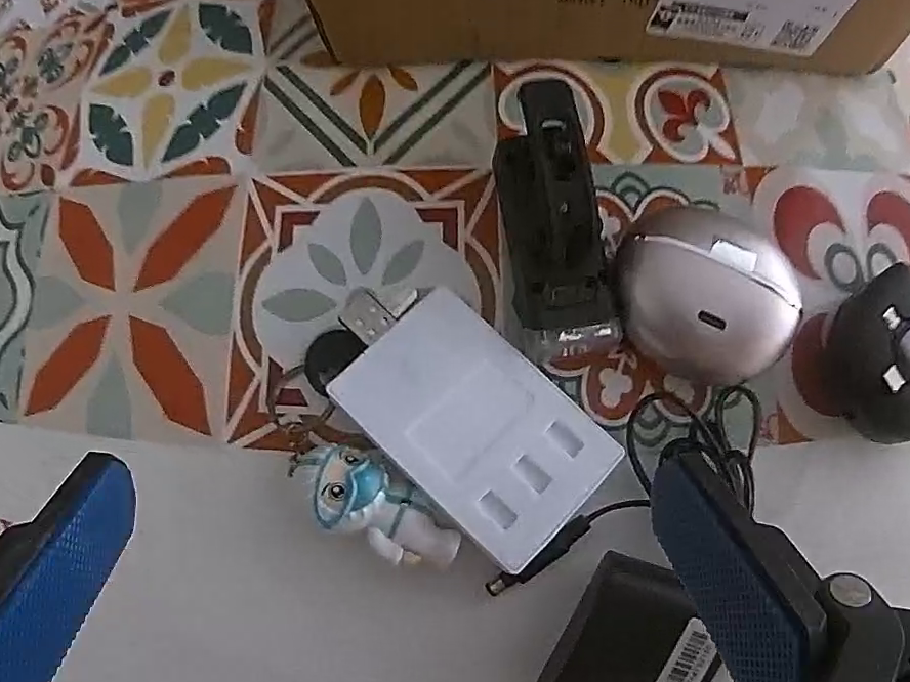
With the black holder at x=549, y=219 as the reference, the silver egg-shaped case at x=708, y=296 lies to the right in the picture.
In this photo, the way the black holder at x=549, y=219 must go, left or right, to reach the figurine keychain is left.
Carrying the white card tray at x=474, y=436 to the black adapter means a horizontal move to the right in the frame.
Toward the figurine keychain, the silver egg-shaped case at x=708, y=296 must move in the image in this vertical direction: down.
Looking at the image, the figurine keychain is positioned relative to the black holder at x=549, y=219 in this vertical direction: down.
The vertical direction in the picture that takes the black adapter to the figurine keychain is up.
